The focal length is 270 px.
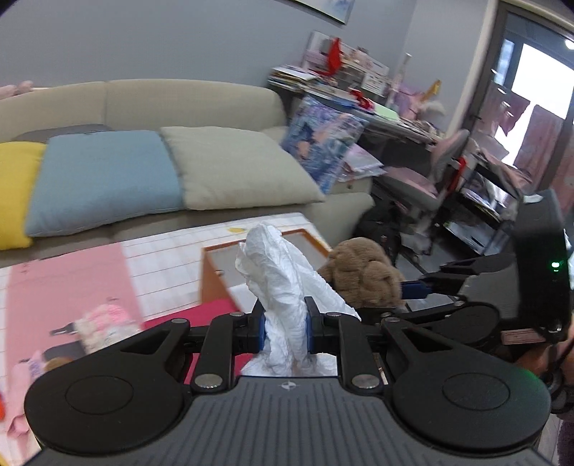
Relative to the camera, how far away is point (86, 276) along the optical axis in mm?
401

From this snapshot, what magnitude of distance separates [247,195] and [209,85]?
2.751 ft

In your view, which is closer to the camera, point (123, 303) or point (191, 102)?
point (123, 303)

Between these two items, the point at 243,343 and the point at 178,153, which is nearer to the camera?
the point at 243,343

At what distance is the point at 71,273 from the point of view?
389mm

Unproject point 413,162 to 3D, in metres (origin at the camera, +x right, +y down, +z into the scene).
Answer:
(0.976, -0.602, 1.861)

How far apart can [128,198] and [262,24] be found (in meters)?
1.301

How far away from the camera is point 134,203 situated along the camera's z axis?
0.532 meters

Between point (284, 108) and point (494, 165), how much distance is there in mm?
1389

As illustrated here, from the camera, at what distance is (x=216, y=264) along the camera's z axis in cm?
40.0

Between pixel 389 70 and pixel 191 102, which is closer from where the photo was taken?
pixel 191 102

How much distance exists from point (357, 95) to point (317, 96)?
0.697 ft

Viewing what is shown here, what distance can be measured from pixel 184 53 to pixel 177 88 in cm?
24.0

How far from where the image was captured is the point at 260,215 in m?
0.762

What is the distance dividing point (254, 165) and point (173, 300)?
0.451m

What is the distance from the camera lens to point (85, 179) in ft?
1.558

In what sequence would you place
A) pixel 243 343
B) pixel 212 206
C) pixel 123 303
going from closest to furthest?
pixel 243 343 → pixel 123 303 → pixel 212 206

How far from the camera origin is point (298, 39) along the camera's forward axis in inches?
51.74

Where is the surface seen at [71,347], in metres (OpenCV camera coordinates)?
(-0.337, 0.168, 0.288)

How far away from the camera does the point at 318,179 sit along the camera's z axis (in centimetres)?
94.5

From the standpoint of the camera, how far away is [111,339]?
30.3 cm

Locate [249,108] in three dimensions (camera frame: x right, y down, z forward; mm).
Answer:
(-201, -687, 1270)

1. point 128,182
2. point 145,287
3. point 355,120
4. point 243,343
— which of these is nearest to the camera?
point 243,343
